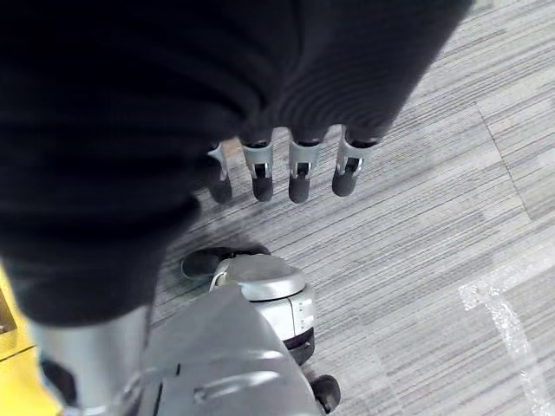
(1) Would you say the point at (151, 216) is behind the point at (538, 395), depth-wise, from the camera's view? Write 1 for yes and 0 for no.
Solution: 0
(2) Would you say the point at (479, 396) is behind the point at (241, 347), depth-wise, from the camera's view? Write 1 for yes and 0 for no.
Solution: 1
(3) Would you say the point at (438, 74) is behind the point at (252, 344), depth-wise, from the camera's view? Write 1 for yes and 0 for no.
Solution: 1
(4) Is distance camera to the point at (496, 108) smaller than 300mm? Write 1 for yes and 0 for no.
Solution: 0
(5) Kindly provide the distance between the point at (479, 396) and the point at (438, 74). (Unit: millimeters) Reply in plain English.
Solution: Around 691mm.
